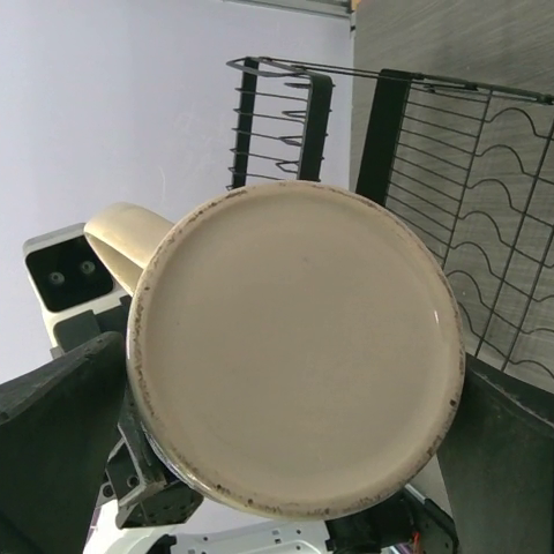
(1) What's the mug's width? (in m) No need to be exact.
Solution: 0.07 m, roughly.
